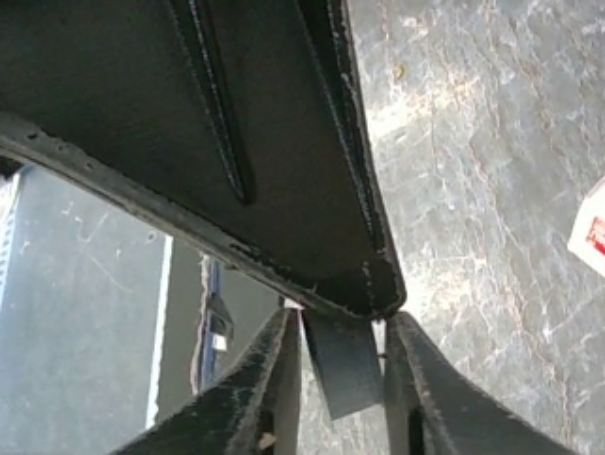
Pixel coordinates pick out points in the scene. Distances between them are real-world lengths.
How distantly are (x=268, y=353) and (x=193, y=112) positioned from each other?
4.1 centimetres

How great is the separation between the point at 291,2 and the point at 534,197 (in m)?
0.16

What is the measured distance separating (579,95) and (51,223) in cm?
53.2

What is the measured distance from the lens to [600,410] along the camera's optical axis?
0.22 meters

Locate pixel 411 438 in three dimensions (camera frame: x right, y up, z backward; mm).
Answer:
(13, -25, -86)

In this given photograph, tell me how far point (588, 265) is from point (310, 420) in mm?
153

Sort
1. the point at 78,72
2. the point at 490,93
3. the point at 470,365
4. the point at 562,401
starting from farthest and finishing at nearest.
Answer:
the point at 490,93 > the point at 470,365 > the point at 562,401 > the point at 78,72

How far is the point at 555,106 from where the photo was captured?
0.864 feet

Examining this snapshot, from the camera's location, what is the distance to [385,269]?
5.32 inches

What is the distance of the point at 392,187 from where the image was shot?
0.33m

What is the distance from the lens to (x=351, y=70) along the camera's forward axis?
5.02 inches

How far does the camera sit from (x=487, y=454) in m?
0.08

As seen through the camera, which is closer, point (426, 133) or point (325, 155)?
point (325, 155)

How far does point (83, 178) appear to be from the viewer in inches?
4.43

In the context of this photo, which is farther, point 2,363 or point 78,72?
point 2,363

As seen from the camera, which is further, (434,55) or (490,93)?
(434,55)

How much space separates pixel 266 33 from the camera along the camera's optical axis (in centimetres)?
12.4

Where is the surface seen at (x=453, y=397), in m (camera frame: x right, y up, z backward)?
(0.020, -0.023, -0.097)

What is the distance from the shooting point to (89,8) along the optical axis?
0.11m

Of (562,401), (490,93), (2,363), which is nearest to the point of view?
(562,401)

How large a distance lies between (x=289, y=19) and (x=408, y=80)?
0.22 metres

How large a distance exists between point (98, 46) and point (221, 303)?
0.31 metres

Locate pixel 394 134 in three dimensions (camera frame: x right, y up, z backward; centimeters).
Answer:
(4.2, 4.2, -33.2)
